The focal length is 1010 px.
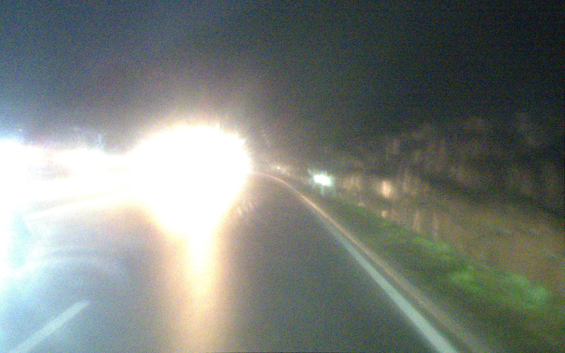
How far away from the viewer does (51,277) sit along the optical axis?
12918 mm

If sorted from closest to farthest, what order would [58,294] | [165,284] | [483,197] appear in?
1. [58,294]
2. [165,284]
3. [483,197]

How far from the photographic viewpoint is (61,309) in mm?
9957

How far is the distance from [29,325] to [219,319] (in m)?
1.76

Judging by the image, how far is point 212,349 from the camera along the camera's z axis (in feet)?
26.5

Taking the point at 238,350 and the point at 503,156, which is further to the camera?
the point at 503,156

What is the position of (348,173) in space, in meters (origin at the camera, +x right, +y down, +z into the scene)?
(2.58, 0.01, 38.10)

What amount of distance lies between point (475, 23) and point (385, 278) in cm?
2429

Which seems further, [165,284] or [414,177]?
[414,177]

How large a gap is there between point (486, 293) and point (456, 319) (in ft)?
4.74

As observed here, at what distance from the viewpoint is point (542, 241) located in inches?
415

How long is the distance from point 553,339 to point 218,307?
145 inches

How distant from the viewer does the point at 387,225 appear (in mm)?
20835

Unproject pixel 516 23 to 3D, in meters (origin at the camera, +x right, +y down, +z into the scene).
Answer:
(6.71, -4.22, 28.68)

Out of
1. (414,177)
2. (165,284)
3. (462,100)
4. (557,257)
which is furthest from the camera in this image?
(462,100)

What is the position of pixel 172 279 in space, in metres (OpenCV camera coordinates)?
(-1.37, 1.34, 12.78)

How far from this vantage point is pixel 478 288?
1076 cm

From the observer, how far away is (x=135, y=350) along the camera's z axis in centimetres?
808

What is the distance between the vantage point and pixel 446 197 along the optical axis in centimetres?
1615

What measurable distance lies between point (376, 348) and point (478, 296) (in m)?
2.53

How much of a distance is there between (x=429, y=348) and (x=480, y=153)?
5978mm

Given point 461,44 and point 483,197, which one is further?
point 461,44

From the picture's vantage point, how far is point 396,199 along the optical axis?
22.1 meters
